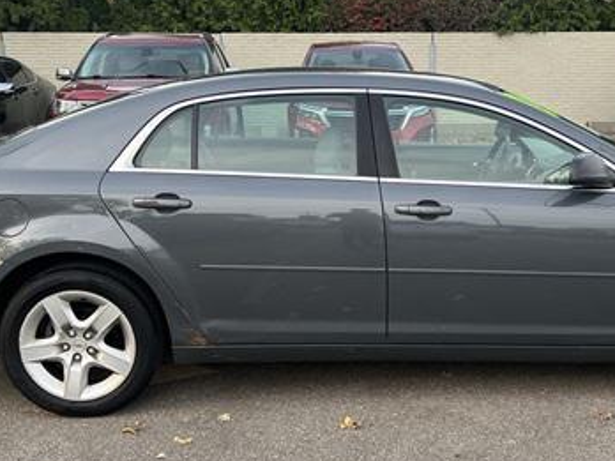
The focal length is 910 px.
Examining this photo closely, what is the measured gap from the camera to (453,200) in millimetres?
3986

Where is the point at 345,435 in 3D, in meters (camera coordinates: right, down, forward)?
(0.16, 0.88, 3.92)

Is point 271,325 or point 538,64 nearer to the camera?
point 271,325

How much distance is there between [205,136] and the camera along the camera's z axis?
165 inches

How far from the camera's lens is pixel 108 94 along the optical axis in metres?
10.4

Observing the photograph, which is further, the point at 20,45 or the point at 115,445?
the point at 20,45

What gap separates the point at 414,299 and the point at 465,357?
383 millimetres

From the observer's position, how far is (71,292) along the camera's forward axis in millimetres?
4128

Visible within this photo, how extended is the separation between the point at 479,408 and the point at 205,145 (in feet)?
5.65

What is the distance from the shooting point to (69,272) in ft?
13.5

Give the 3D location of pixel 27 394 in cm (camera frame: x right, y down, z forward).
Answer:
(-124, 73, 421)

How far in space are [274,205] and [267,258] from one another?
23 centimetres

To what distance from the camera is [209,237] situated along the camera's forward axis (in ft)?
13.3

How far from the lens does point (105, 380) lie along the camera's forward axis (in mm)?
4215

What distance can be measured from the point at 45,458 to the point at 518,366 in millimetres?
2286

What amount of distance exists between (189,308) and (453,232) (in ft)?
3.98

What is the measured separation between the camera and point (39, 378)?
4197 mm

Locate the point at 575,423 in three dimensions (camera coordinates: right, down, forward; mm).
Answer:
(1171, 845, 3924)

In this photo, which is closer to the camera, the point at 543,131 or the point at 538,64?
the point at 543,131

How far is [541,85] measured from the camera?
56.9ft

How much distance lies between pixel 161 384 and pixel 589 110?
1433 centimetres
